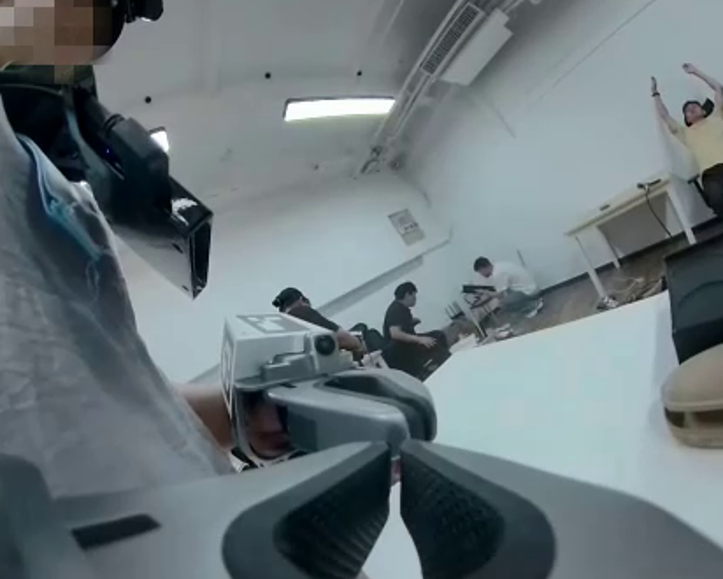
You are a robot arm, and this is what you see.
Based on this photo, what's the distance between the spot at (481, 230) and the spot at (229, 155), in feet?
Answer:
Approx. 10 ft.
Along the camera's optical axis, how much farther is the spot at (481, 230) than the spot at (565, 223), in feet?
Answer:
Approx. 3 ft.
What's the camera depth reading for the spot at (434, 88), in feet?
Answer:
Approx. 9 ft.
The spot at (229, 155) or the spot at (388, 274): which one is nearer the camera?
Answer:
The spot at (229, 155).
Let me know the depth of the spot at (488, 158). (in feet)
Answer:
Approx. 9 ft.
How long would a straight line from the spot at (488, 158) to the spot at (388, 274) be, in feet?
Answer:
Approx. 6 ft.
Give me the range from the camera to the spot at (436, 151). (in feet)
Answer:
Approx. 11 ft.
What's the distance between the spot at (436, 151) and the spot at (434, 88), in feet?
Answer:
Approx. 3 ft.
